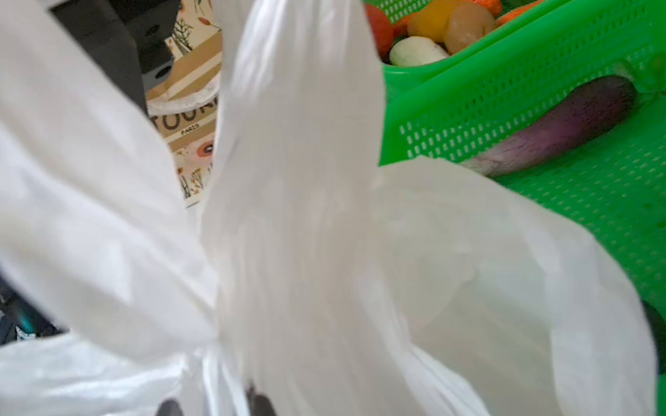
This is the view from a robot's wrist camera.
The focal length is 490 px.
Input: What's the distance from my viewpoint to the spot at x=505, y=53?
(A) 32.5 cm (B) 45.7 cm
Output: (B)
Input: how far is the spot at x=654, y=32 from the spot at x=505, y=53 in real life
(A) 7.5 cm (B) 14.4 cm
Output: (B)
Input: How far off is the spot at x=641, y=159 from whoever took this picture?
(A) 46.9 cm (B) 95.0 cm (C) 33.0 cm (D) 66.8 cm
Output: (A)
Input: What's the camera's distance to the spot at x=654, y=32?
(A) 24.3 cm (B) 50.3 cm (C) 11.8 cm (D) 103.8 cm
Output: (B)
